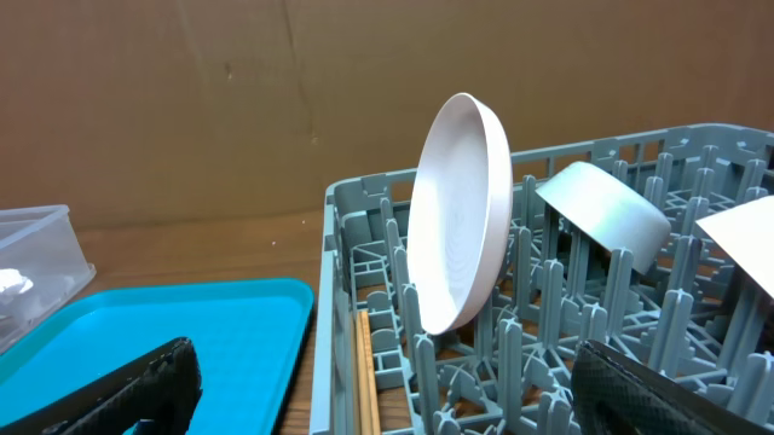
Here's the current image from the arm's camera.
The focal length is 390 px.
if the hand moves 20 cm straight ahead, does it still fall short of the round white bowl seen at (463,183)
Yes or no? yes
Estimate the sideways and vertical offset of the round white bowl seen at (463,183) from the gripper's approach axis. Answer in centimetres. 6.6 cm right / 4.1 cm down
